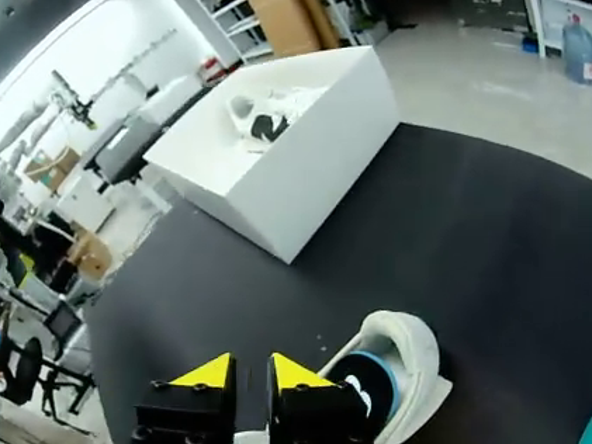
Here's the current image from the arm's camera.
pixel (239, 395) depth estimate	29.3 centimeters
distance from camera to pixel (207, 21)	384.8 centimeters
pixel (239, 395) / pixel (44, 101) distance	152.6 centimeters
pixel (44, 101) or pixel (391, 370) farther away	pixel (44, 101)
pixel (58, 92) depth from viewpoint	99.5 centimeters
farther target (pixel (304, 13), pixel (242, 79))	pixel (304, 13)
